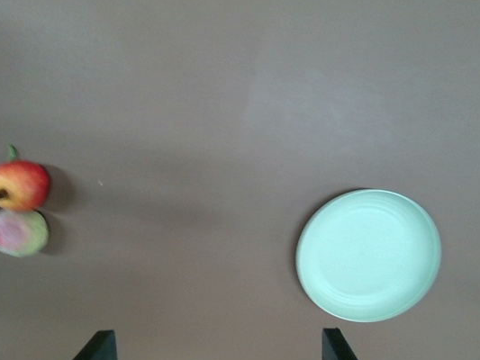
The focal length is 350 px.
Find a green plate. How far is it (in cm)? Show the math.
Location: (369, 247)
Endpoints: (296, 255), (440, 255)
Span in pixels = 440 - 296 = 144 px
True span ≈ 23.1 cm
Distance = focal length × true span / span in pixels = 350 × 23.1 / 144 = 56.1 cm
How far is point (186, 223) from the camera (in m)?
0.578
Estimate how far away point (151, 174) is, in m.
0.562
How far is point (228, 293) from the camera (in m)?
0.603
